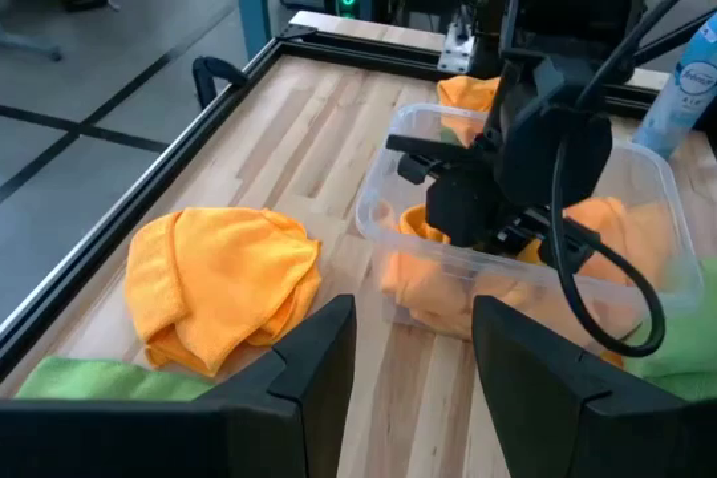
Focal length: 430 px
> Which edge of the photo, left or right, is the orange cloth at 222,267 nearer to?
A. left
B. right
A
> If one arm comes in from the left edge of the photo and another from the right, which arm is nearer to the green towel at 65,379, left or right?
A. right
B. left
B
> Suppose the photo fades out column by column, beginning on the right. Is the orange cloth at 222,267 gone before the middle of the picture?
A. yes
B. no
B
